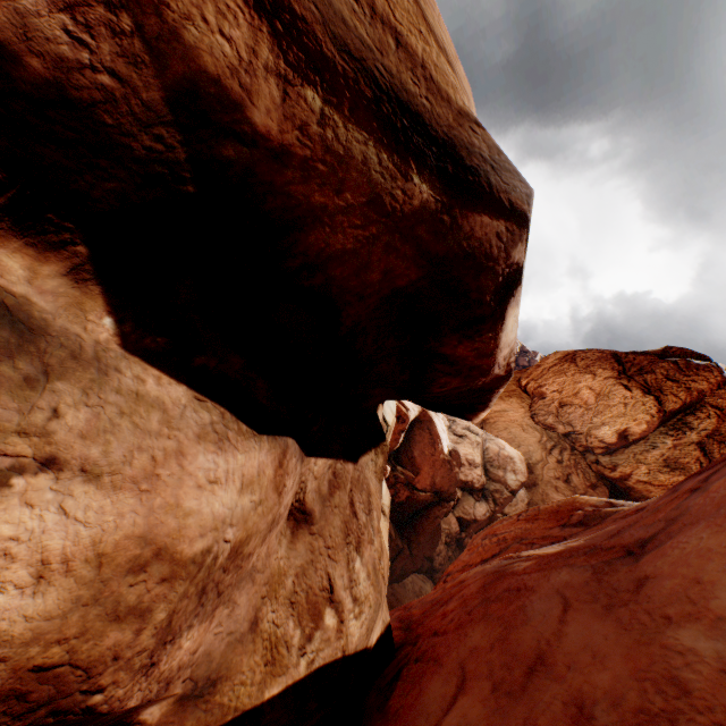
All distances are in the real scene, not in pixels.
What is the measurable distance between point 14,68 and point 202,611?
282 centimetres

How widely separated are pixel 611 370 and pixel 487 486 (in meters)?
17.0

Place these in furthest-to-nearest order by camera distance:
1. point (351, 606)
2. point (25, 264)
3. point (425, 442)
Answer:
1. point (425, 442)
2. point (351, 606)
3. point (25, 264)

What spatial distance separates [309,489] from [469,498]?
32642 millimetres

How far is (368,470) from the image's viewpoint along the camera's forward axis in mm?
5629

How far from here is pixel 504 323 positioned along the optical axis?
3559 millimetres

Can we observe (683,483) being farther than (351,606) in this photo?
Yes

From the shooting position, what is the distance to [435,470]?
22078 mm

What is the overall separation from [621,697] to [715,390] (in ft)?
128

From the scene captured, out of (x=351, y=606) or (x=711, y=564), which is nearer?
(x=711, y=564)

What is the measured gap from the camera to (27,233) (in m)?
1.62

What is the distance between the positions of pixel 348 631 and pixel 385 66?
535 centimetres

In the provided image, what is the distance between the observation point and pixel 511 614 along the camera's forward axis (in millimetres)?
4324

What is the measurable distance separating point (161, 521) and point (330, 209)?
2029mm

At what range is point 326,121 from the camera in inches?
81.2

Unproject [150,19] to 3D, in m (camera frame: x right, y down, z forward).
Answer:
(-0.84, -1.36, 1.43)

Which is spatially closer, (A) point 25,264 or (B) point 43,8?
(B) point 43,8

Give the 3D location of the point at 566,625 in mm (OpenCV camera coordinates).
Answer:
(2059, 2655, 3670)

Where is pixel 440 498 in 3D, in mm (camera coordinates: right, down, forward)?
(4950, 8636, 23125)

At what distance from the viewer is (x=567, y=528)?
10.2m

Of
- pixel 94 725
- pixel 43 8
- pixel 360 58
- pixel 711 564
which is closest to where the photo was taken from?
pixel 43 8

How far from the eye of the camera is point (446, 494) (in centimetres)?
2291

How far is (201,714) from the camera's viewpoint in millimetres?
2617
